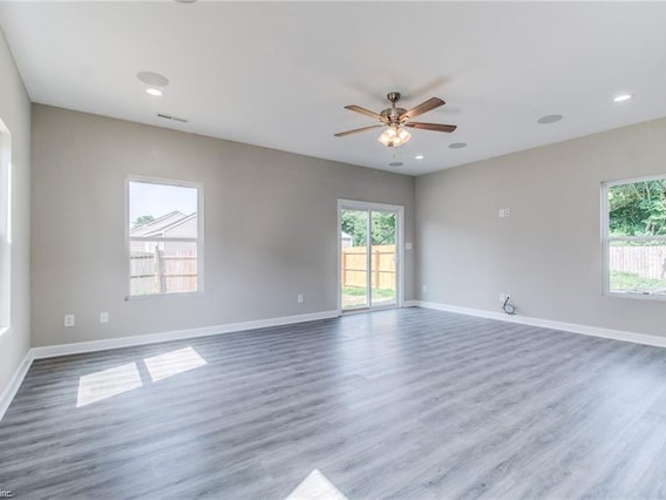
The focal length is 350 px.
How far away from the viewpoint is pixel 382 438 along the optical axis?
7.44 feet

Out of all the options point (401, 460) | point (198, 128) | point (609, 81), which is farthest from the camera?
point (198, 128)

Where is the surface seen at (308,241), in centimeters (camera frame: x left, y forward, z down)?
(41, 615, -15)

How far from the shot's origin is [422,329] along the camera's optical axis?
5.37 m

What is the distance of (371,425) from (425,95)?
323 centimetres

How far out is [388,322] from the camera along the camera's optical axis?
5921 millimetres

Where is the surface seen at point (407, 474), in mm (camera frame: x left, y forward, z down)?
(-405, 1897, 1215)

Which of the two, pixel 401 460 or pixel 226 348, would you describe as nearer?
pixel 401 460

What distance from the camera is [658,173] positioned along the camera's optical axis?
434 cm

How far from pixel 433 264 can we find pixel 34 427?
6362 mm

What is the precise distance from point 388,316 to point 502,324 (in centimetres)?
190

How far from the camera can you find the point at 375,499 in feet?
5.60

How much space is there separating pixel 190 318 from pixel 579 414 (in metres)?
4.53

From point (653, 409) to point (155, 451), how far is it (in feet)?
11.6

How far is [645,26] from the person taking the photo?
2.56m

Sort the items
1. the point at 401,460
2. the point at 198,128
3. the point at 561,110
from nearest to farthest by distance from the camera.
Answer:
the point at 401,460
the point at 561,110
the point at 198,128

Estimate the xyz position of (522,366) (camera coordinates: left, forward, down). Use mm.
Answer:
(-1973, 3605, 1213)

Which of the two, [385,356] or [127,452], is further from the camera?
[385,356]

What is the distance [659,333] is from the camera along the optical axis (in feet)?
14.2

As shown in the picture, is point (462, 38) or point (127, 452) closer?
point (127, 452)

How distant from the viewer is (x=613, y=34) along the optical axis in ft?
8.71

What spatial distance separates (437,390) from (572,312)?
3405 millimetres

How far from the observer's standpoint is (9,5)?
249 centimetres
